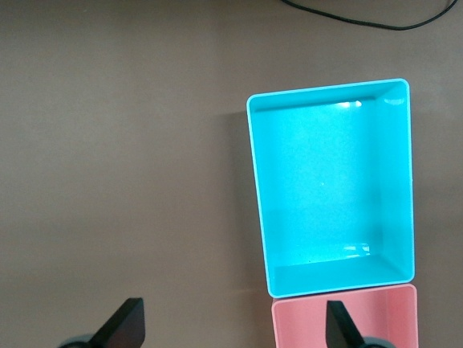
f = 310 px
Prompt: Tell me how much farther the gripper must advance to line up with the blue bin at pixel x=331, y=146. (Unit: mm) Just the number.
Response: 411

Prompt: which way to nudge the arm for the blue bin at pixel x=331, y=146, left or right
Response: right

